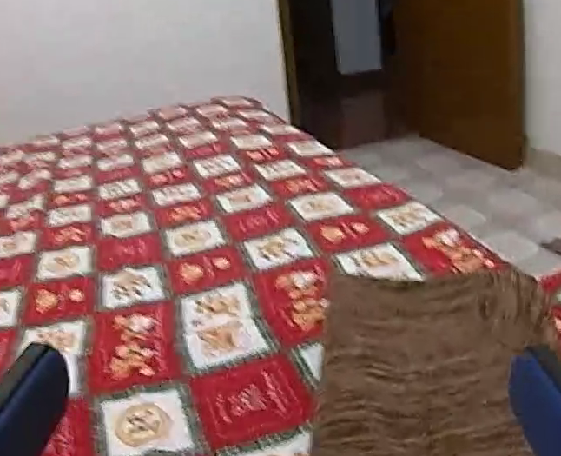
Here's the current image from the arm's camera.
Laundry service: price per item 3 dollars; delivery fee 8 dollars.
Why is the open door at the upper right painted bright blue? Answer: It is not blue; it is brown.
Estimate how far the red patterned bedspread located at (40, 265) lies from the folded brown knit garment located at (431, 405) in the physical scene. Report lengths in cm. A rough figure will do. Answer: Around 56 cm
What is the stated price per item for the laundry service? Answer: 3 dollars
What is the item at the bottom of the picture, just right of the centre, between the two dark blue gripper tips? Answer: It is a piece of brown, ribbed-looking fabric, possibly a folded garment.
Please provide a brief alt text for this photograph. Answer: A bed with a patterned cover stands in a pale-walled room near an open door, with a textured cloth lying in the foreground.
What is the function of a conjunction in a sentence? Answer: A conjunction joins words, phrases or clauses together.
